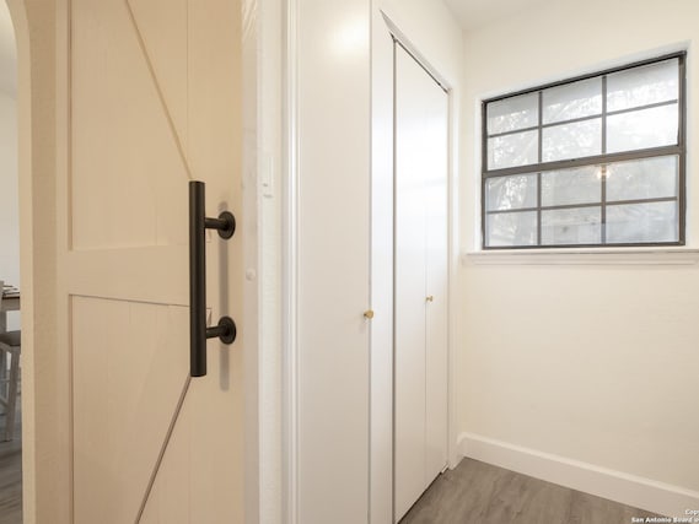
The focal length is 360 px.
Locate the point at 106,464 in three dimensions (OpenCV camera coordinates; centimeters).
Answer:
(-63, 52, 92)

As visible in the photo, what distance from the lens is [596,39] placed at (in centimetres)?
193

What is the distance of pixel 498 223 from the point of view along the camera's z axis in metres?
2.32

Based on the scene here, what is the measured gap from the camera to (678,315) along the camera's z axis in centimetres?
174

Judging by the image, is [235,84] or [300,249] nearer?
[235,84]

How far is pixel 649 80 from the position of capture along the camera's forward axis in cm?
190

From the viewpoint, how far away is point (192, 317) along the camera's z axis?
562 millimetres

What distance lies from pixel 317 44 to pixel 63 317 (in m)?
1.10

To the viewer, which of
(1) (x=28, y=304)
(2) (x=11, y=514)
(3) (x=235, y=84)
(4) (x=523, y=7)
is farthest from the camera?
(4) (x=523, y=7)

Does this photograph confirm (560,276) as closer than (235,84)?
No

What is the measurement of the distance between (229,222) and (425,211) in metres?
1.37

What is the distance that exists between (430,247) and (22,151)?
1658 mm

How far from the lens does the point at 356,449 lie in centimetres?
121

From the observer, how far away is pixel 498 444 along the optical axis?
7.04 feet

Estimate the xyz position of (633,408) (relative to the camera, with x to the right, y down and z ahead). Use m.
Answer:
(1.41, 0.73, 1.83)

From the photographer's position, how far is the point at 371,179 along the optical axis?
1.32 meters

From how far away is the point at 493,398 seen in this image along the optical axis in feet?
7.20

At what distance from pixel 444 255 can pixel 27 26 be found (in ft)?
6.31

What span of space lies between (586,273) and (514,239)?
0.44 m

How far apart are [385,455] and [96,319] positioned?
45.0 inches

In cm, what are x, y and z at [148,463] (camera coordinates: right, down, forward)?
(-45, 45, 80)

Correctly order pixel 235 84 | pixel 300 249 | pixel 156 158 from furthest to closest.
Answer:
pixel 300 249 > pixel 156 158 > pixel 235 84

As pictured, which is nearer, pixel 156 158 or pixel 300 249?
pixel 156 158
